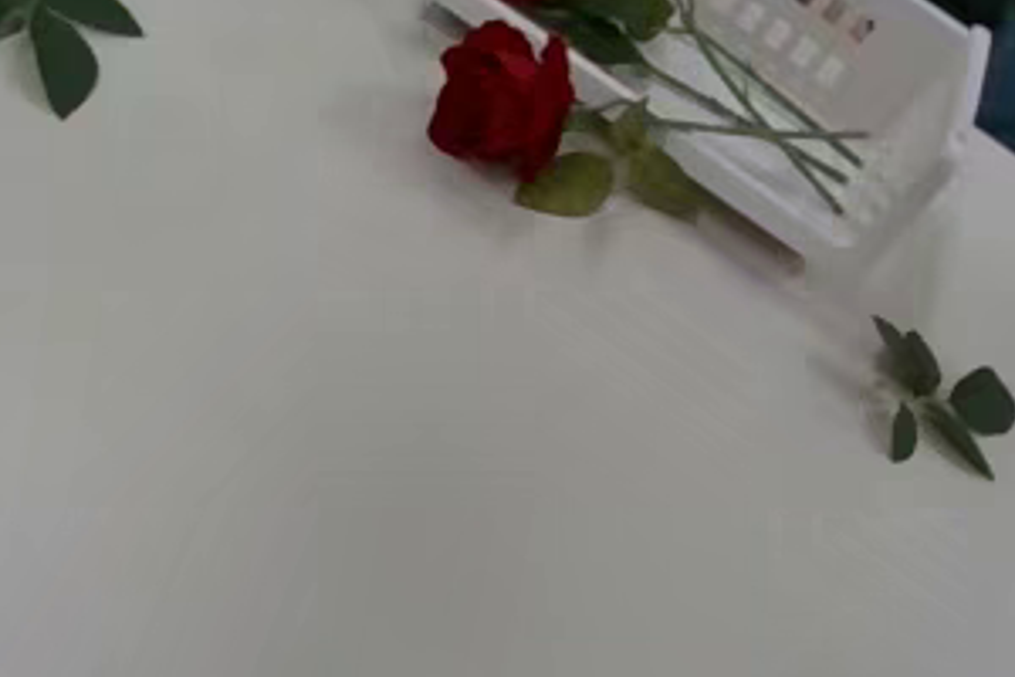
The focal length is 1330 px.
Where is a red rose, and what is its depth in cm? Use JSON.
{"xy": [495, 93], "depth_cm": 74.3}
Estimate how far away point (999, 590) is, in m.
0.73
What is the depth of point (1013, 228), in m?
1.06
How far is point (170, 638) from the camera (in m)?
0.48
